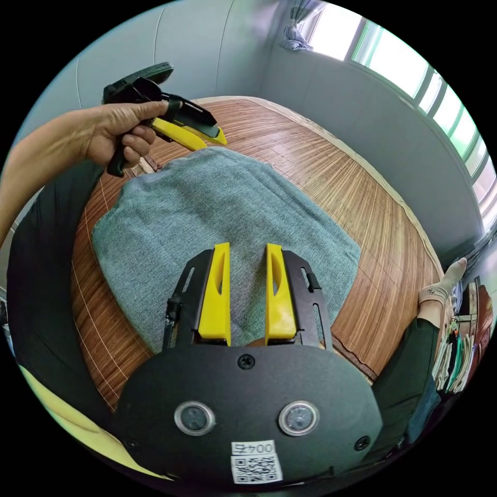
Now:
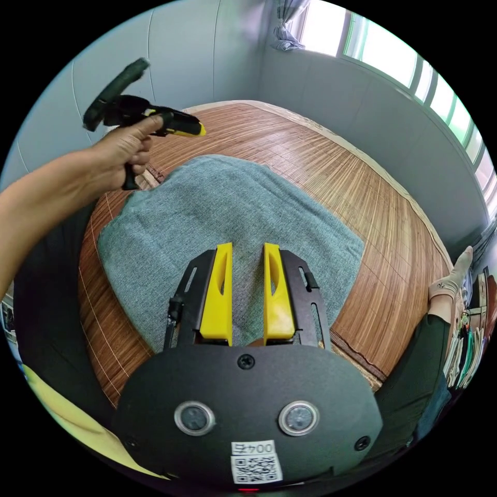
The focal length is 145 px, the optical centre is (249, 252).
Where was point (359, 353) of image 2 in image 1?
[352, 352]
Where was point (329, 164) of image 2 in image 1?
[328, 168]
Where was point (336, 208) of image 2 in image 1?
[334, 212]
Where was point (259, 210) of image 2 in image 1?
[262, 211]
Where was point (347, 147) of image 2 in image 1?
[347, 152]
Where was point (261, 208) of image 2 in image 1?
[265, 210]
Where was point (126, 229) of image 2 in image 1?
[125, 223]
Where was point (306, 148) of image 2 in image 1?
[307, 150]
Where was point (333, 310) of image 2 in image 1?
[332, 311]
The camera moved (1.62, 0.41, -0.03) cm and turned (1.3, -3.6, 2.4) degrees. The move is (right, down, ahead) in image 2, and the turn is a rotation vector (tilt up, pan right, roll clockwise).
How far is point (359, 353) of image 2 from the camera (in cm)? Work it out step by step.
Same point in image 1: (352, 352)
Lens distortion: too large to triangulate
Depth by eye ≈ 17.3 cm
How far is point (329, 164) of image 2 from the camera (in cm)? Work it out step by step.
Same point in image 1: (328, 168)
Lens distortion: too large to triangulate
Depth by eye ≈ 38.4 cm
